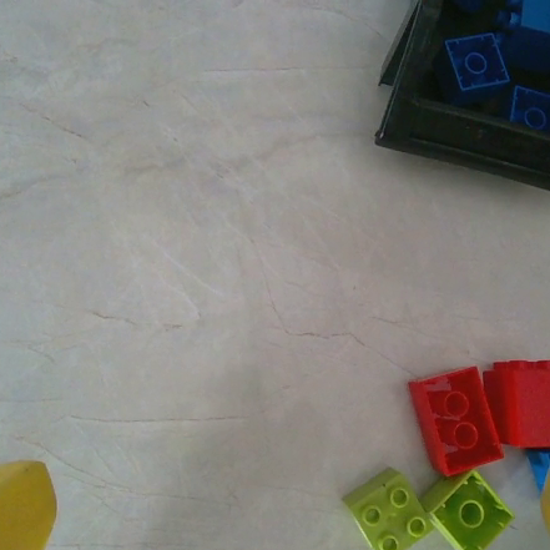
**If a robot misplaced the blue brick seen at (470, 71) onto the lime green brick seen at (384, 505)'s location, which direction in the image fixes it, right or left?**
right

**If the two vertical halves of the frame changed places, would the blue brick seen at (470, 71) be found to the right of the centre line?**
no

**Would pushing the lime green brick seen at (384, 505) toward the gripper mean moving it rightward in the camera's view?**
no

